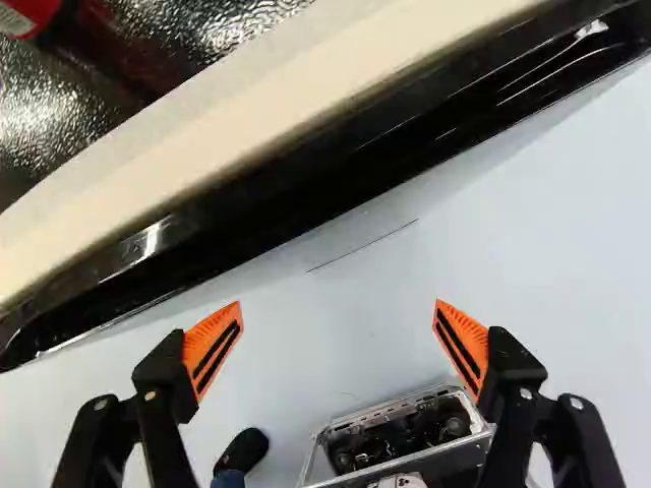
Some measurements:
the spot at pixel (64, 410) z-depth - 1.084 m
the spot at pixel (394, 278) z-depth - 0.891 m
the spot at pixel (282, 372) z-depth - 0.963 m
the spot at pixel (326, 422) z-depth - 0.931 m
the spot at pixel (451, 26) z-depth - 0.101 m
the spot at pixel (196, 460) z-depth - 1.020 m
